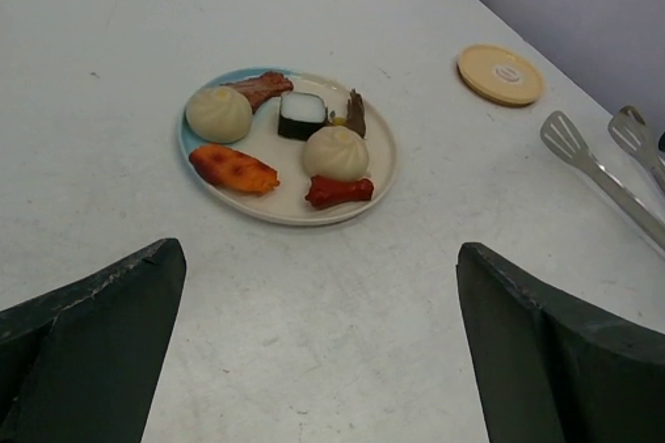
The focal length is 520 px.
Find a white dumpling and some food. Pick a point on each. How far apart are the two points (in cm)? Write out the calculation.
White dumpling: at (219, 112), depth: about 45.0 cm
Food: at (222, 167), depth: about 42.4 cm
Gap in the image plane: about 5.0 cm
Depth gap = 45.0 - 42.4 = 2.6 cm
Straight-line distance = sqrt(gap in the image plane^2 + depth gap^2) = sqrt(5.0^2 + 2.6^2) = 5.6 cm
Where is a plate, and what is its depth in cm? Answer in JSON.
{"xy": [283, 206], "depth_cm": 44.0}
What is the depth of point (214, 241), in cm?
40.6
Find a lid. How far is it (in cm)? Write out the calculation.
Location: (493, 71)
Opposite edges: (459, 55), (539, 95)
Size in the image = sqrt((539 - 459)^2 + (95 - 55)^2) = 89 px
Real size: about 11.2 cm
Distance = focal length * real size / size in the image = 520 * 11.2 / 89 = 65.4 cm
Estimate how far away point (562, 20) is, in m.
0.755
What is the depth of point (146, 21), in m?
0.576
